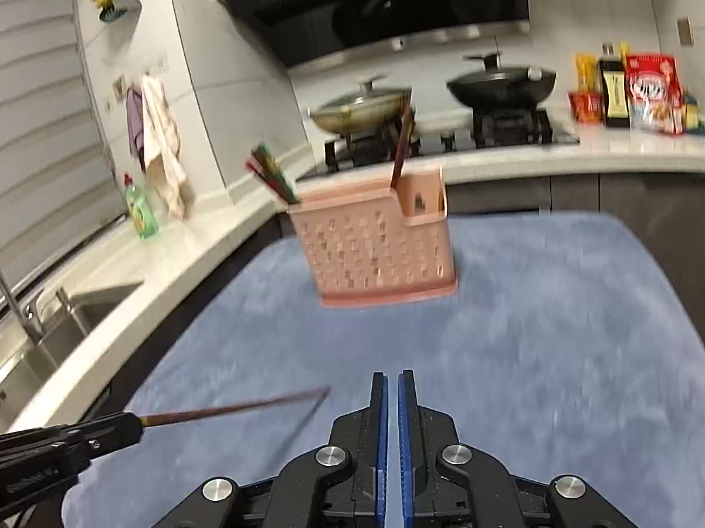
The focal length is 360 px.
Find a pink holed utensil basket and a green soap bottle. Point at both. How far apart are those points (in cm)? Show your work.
Pink holed utensil basket: pixel (377, 243), depth ≈ 42.3 cm
Green soap bottle: pixel (139, 211), depth ≈ 93.3 cm
Difference in the image plane ≈ 82.1 cm
Depth difference = 93.3 - 42.3 = 51.0 cm
Straight-line distance = sqrt(difference in the image plane^2 + depth difference^2) = sqrt(82.1^2 + 51.0^2) = 96.7 cm
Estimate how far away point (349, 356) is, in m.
0.394
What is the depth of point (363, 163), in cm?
94.5
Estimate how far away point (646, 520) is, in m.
0.172
